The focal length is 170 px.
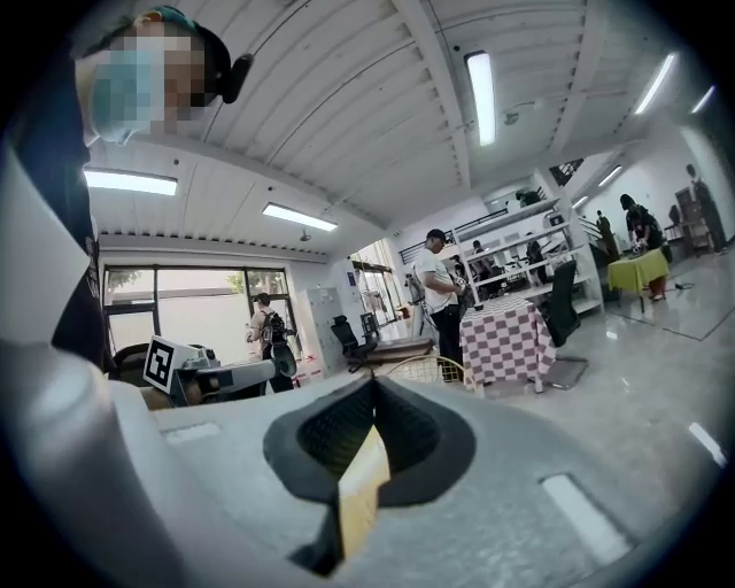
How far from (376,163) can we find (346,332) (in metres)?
2.979

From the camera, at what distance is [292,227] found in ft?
10.280

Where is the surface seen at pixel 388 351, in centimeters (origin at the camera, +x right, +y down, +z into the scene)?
(37.2, 122.9, 331.3)

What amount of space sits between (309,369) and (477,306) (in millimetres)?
3185

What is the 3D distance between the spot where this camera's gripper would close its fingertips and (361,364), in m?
3.500

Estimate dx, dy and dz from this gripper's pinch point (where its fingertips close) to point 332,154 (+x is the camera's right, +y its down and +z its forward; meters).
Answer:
(-0.454, -1.723, 1.703)

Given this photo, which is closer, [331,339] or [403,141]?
[403,141]

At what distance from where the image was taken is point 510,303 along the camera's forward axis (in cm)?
136.6

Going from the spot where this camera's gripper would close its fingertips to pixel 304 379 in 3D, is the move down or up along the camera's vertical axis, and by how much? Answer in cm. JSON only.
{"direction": "down", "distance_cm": 171.0}

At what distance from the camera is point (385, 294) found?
18.569 ft

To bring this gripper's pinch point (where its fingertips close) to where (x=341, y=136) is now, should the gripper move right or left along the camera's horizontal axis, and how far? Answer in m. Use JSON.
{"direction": "left", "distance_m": 0.312}

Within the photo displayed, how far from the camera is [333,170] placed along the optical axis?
2077 millimetres

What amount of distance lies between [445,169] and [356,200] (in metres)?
1.646

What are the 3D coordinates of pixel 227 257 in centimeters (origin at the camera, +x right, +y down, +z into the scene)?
(-278.9, -62.9, 284.6)

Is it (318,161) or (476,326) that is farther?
(318,161)

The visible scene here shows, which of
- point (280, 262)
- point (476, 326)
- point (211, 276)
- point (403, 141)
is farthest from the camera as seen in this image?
point (280, 262)

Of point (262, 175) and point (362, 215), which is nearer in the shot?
point (262, 175)

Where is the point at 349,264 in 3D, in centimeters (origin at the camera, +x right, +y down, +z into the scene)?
(-63.0, -78.6, 538.2)

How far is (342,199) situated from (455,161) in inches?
78.03

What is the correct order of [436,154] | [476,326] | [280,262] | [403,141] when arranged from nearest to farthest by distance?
[476,326], [403,141], [436,154], [280,262]

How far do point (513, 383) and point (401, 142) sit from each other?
3.079 meters

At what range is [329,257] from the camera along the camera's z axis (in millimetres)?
4891

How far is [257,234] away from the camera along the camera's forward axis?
116.18 inches

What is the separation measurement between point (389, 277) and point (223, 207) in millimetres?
4685

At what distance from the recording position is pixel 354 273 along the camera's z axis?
5251 millimetres

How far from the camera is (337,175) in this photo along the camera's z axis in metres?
2.178

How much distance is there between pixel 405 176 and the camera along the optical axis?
2.550 meters
